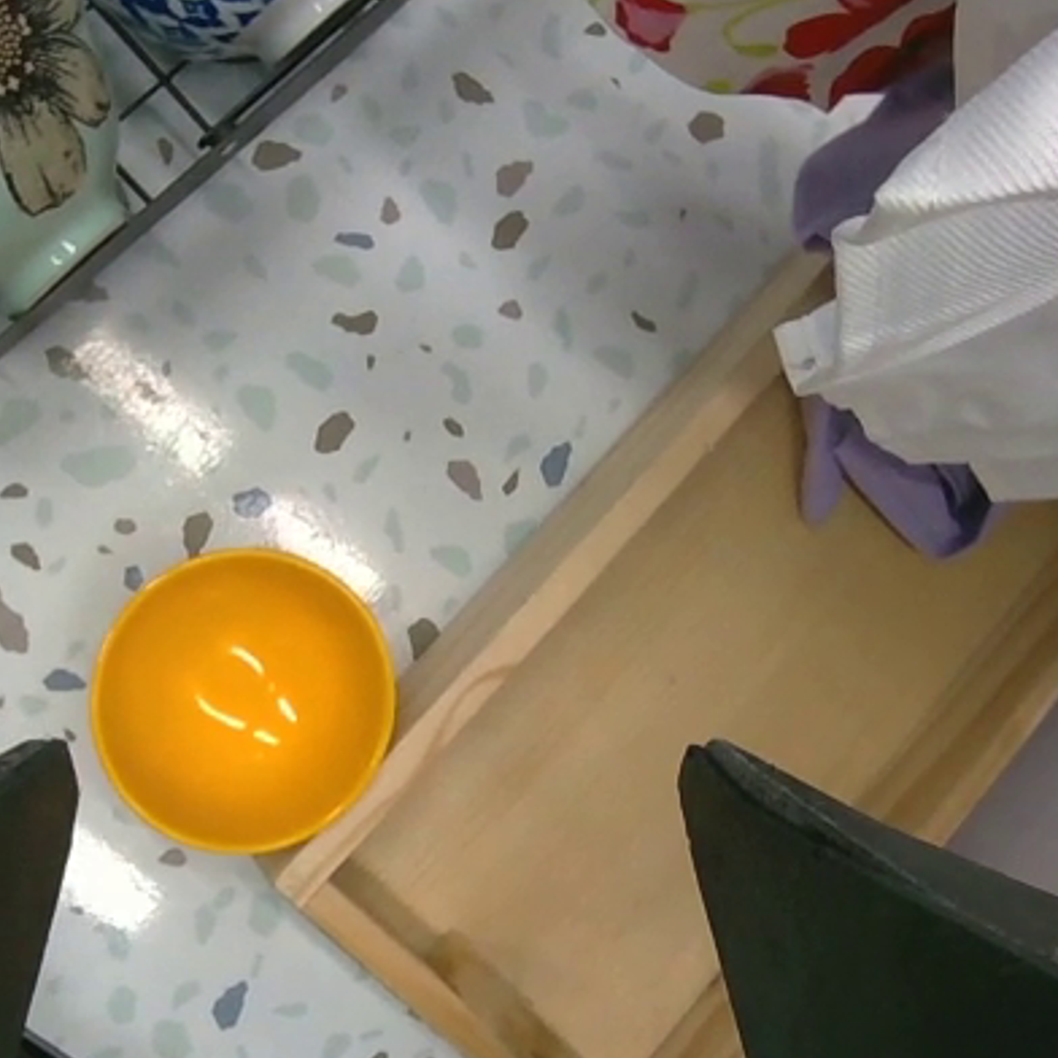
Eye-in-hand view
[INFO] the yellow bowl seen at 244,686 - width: 11.0 cm
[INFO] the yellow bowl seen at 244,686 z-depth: 41.8 cm
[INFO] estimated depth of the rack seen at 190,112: 40.2 cm
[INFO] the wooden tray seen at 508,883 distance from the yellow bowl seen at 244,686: 15.7 cm
